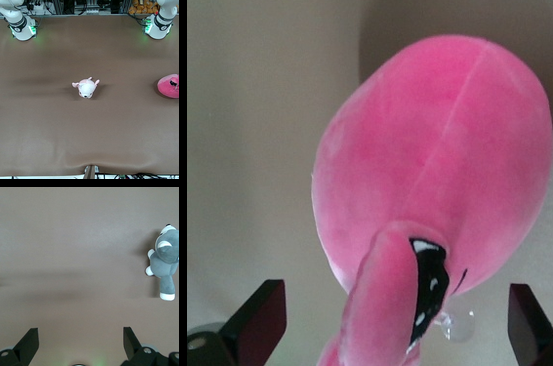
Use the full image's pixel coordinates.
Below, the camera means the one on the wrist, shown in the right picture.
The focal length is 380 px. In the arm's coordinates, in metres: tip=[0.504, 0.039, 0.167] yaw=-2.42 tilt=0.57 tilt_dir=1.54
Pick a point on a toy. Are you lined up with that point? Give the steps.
Toy: at (437, 169)
Going straight down, the gripper lands at: (397, 306)
Error right in the picture ≈ 0.003 m
Error up in the picture ≈ 0.047 m
Picture right, in the arm's axes = (cos(yaw), sin(yaw)) = (cos(-2.42), sin(-2.42)) = (-0.751, -0.661)
Picture up, in the arm's axes = (-sin(yaw), cos(yaw)) = (0.661, -0.751)
Move = error right × picture right + error up × picture up = 0.003 × (-0.751, -0.661) + 0.047 × (0.661, -0.751) = (0.029, -0.037) m
Target = tip + move = (0.504, 0.039) + (0.029, -0.037) = (0.533, 0.002) m
Length of the move = √(0.029² + (-0.037)²) = 0.047 m
Lined up (within 0.02 m)? 0.047 ≥ 0.02, so no
